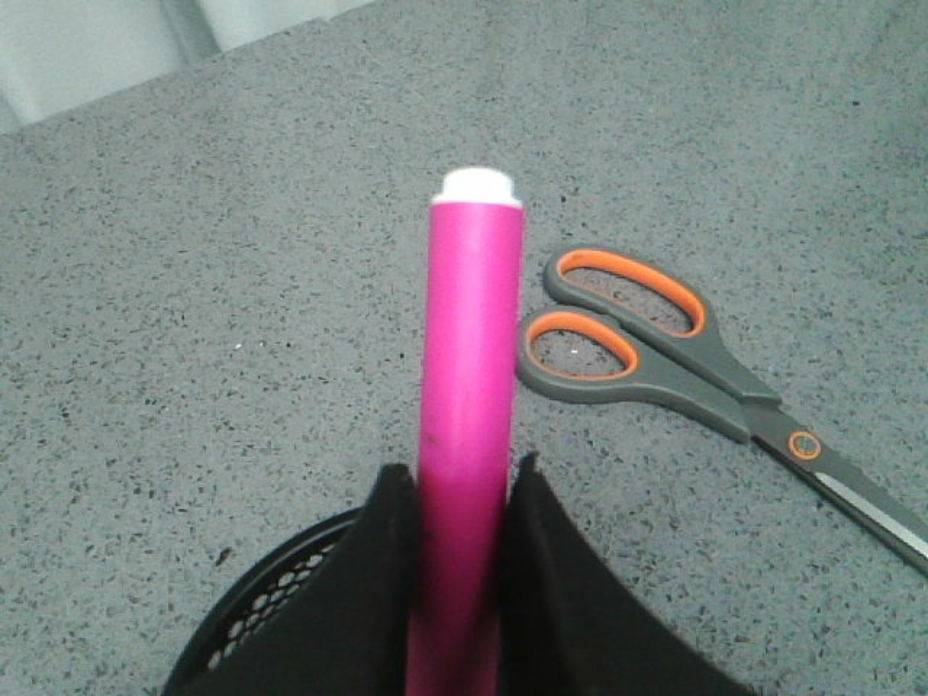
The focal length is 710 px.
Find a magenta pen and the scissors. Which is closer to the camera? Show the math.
Magenta pen: pixel (479, 221), depth ~ 10.0 cm
Scissors: pixel (682, 370), depth ~ 26.9 cm
Depths: 10.0 < 26.9
Closer to the camera: magenta pen
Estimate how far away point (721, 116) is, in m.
0.383
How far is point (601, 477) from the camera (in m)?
0.254
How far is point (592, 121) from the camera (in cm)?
38.2
